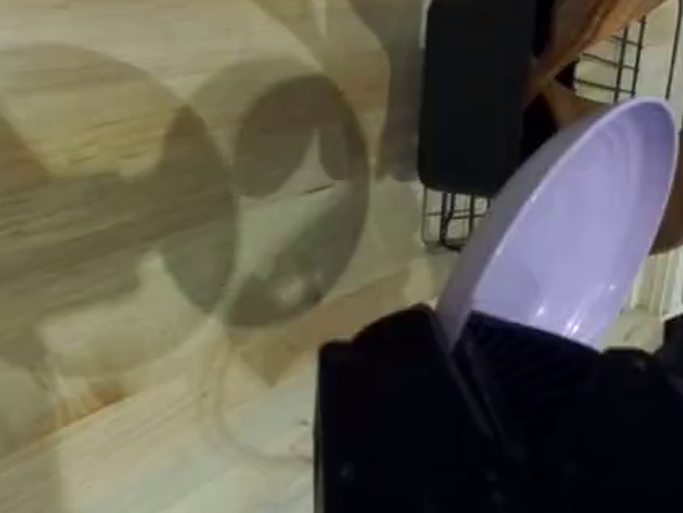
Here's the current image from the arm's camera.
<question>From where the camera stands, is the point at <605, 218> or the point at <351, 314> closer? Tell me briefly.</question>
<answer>Should be the point at <605, 218>.</answer>
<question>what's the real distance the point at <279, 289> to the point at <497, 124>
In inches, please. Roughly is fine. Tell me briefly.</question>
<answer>roughly 7 inches</answer>
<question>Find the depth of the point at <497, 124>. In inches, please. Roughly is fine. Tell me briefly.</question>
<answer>It's about 16 inches away.</answer>
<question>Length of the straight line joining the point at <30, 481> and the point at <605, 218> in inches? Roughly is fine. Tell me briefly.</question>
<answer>About 13 inches apart.</answer>
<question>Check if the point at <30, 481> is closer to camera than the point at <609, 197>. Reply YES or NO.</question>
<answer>NO</answer>
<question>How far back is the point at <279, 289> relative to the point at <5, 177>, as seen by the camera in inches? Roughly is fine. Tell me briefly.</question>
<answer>Something like 5 inches.</answer>
